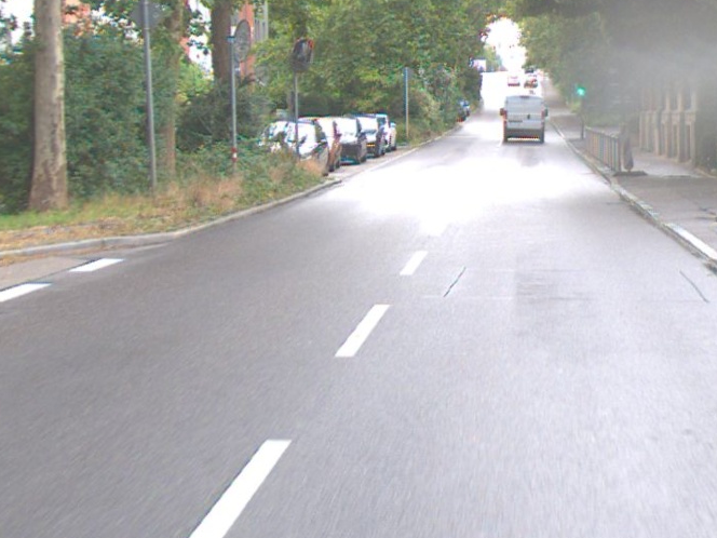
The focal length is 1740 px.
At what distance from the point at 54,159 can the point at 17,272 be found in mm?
6178

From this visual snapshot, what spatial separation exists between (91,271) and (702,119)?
2943 cm

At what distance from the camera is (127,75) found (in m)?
26.4

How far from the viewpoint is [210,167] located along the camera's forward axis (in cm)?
3111

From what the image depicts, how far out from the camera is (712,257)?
1898 cm

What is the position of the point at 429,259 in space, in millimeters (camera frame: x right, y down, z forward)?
(754, -93, 18580)

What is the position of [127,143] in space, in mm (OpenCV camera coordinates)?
(-3452, -1824, 26821)

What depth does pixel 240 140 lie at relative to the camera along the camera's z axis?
38.0 m

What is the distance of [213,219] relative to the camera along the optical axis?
993 inches

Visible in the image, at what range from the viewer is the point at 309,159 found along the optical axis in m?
41.3

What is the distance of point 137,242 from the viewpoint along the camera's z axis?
21.2 meters

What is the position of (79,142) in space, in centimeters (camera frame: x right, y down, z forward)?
(-396, -174, 2549)

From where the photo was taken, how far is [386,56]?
7679 centimetres

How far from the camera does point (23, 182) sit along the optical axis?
965 inches

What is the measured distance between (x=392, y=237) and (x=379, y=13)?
53.2m
